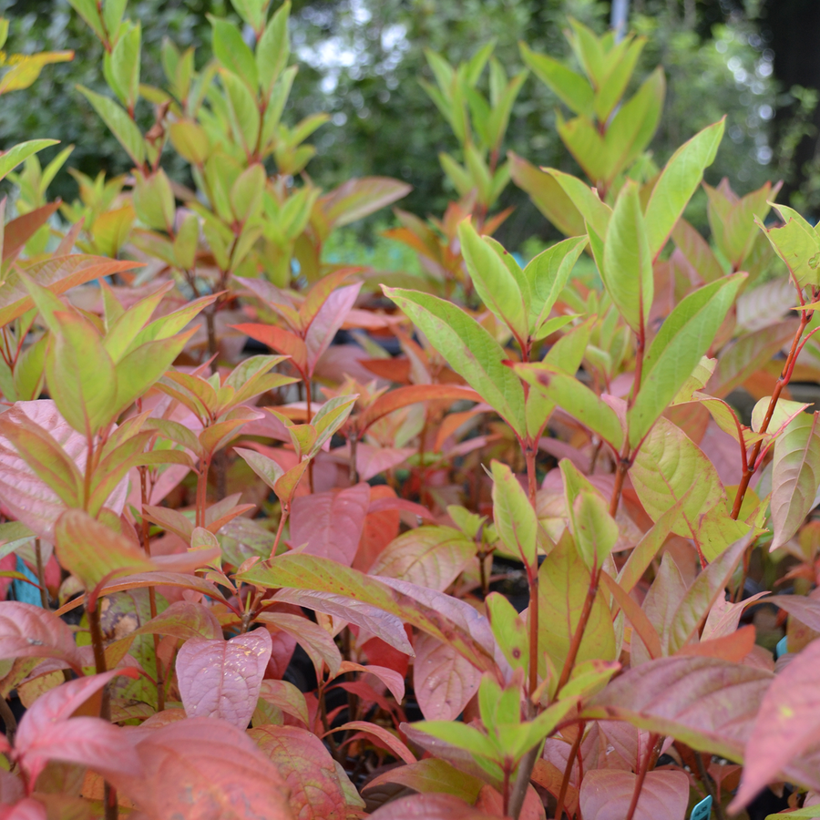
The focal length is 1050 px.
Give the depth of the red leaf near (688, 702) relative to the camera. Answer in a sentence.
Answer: Relative to the camera, the red leaf near (688, 702) sits at a depth of 0.316 m.
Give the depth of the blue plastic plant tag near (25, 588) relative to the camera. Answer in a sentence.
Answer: Relative to the camera, the blue plastic plant tag near (25, 588) sits at a depth of 0.534 m.
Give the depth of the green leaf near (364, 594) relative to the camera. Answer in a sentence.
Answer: Relative to the camera, the green leaf near (364, 594) sits at a depth of 0.365 m.
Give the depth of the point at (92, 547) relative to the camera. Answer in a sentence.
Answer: Relative to the camera, the point at (92, 547) sits at a depth of 0.317 m.
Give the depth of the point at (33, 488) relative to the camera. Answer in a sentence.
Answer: Relative to the camera, the point at (33, 488) sits at a depth of 0.369 m.
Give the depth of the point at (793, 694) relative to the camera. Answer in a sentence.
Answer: Relative to the camera, the point at (793, 694) sits at a depth of 0.285 m.
